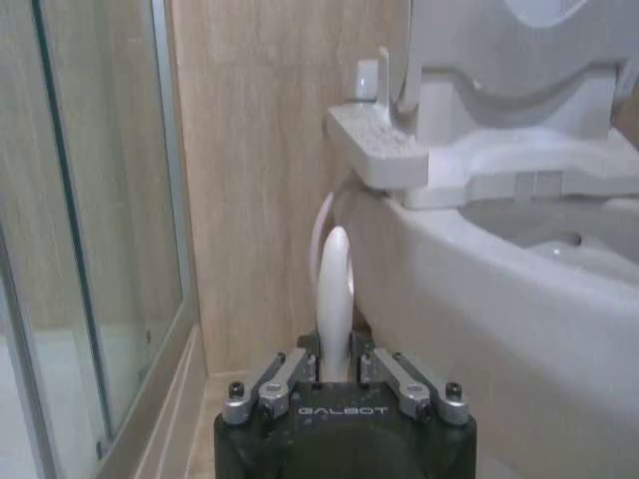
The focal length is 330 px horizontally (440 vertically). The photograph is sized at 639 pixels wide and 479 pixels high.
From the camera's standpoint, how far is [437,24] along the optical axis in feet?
1.447

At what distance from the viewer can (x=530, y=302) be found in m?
0.284

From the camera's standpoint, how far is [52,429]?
393 mm

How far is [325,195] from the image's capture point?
0.817m

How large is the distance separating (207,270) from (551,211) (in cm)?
70.7

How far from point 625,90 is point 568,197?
14.0 centimetres

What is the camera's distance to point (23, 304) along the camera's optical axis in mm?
370

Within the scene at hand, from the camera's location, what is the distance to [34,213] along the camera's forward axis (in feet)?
1.275

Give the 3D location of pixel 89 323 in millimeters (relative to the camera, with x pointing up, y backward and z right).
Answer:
(-81, -446, -317)

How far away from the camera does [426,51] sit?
0.451m

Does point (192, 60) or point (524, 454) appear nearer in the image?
point (524, 454)

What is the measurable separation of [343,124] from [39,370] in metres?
0.439

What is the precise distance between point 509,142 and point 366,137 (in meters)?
0.279

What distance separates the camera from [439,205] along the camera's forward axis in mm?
452

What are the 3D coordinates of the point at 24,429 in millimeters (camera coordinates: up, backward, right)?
(-153, -362, -327)

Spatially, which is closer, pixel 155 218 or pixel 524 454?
pixel 524 454

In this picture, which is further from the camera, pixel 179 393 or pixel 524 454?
pixel 179 393

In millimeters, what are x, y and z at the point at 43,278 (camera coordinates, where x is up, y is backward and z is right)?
(-31, -396, -337)

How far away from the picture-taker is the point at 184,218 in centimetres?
71.7

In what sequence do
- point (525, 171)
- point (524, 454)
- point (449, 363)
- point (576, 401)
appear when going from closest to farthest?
point (576, 401) → point (524, 454) → point (449, 363) → point (525, 171)

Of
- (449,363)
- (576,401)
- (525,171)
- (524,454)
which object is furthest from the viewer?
(525,171)

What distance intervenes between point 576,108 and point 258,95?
23.85 inches

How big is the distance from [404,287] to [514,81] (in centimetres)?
28.9
